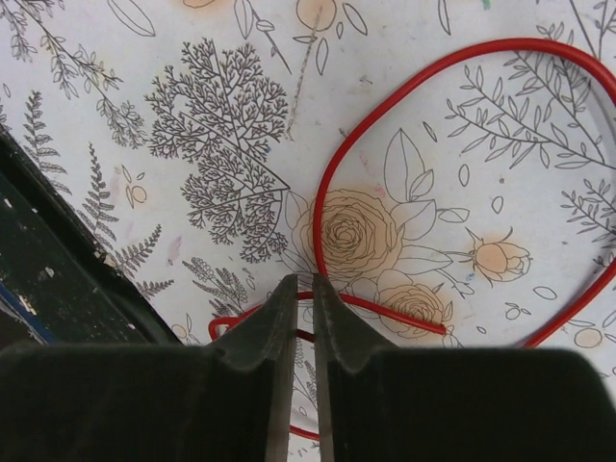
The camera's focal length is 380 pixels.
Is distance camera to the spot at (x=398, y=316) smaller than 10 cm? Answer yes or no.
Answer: No.
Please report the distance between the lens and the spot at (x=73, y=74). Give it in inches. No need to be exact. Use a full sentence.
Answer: The depth of the spot at (x=73, y=74) is 6 in.
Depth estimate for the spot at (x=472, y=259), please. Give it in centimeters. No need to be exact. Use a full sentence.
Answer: Looking through the camera, the spot at (x=472, y=259) is about 14 cm away.
